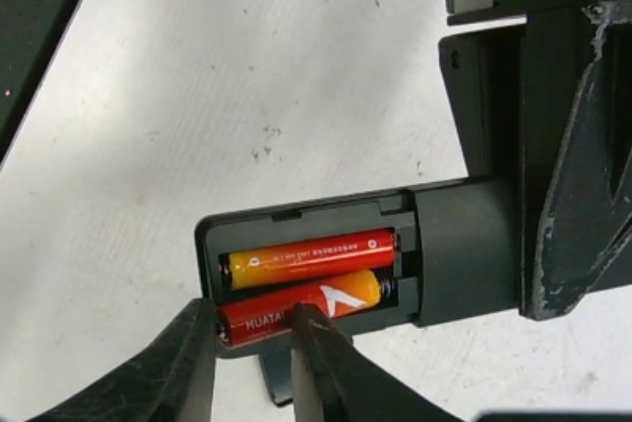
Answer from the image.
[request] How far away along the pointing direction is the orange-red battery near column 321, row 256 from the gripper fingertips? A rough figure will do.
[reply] 13 mm
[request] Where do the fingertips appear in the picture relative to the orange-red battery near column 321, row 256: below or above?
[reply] below
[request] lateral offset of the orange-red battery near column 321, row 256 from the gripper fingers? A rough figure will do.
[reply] 17 mm to the right
